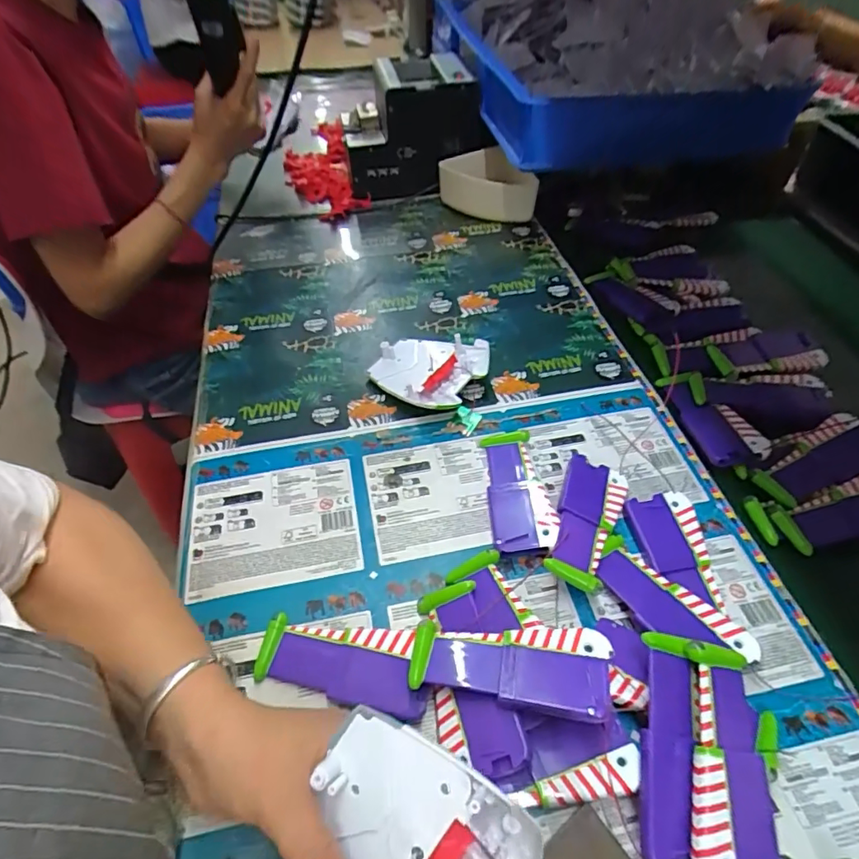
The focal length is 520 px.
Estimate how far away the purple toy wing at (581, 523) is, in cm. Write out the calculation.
Endpoints: (602, 465), (567, 583)
True size ~ 9.7 cm
Size in pixels = sqrt((602 - 567)**2 + (583 - 465)**2) = 123 px
Distance = focal length * true size / size in pixels = 520 * 9.7 / 123 = 41.0 cm
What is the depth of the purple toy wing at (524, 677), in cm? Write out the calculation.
Endpoints: (414, 642), (609, 679)
True size ~ 12.3 cm
Size in pixels = sqrt((609 - 414)**2 + (679 - 642)**2) = 198 px
Distance = focal length * true size / size in pixels = 520 * 12.3 / 198 = 32.3 cm
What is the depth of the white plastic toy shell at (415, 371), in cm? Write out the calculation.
Endpoints: (367, 371), (488, 371)
True size ~ 12.3 cm
Size in pixels = 488 - 367 = 121 px
Distance = focal length * true size / size in pixels = 520 * 12.3 / 121 = 52.9 cm
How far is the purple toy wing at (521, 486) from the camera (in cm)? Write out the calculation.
Endpoints: (511, 432), (528, 552)
True size ~ 10.2 cm
Size in pixels = sqrt((528 - 511)**2 + (552 - 432)**2) = 121 px
Distance = focal length * true size / size in pixels = 520 * 10.2 / 121 = 43.8 cm
